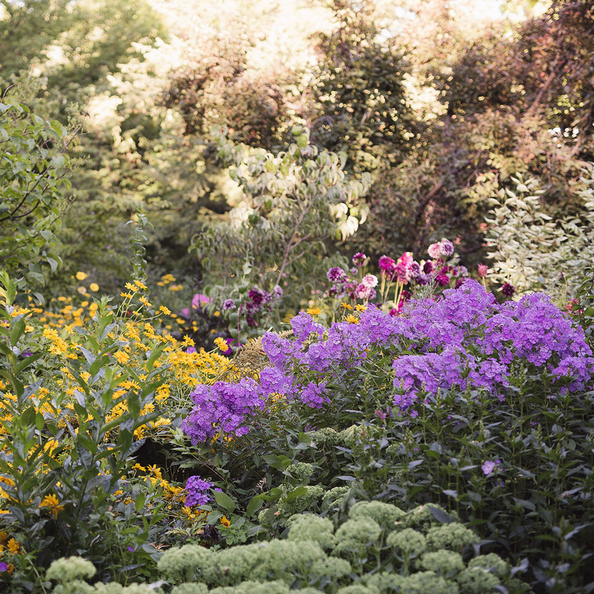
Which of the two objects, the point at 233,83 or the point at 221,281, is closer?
the point at 221,281

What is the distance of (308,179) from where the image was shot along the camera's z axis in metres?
5.36

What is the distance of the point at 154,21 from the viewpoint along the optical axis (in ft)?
52.5

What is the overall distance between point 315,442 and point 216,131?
4.13 metres

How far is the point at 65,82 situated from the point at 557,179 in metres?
12.6

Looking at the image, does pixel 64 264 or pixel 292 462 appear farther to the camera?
pixel 64 264

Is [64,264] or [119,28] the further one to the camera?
[119,28]

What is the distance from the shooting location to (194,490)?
223cm

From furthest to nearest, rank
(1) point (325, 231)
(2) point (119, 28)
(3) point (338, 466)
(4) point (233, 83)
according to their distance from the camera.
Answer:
(2) point (119, 28) → (4) point (233, 83) → (1) point (325, 231) → (3) point (338, 466)

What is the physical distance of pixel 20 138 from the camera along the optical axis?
136 inches

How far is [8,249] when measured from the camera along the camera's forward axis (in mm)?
3723

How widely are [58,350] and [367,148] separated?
21.9 ft

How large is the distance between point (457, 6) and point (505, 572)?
9.78 meters

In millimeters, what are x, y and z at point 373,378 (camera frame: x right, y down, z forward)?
(320, 340, 2340)

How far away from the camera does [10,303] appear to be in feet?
6.64

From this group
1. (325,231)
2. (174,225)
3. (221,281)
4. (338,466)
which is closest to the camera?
(338,466)

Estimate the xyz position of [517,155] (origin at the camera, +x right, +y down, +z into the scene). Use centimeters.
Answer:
(273, -175, 694)

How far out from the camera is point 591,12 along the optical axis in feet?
22.5

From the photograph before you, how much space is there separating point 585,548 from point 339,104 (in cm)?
766

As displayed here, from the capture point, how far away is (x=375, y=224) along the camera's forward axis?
770 centimetres

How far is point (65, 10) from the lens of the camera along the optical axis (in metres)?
14.8

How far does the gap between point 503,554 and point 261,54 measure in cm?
863

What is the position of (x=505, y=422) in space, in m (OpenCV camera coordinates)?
(0.76, 0.46, 2.05)
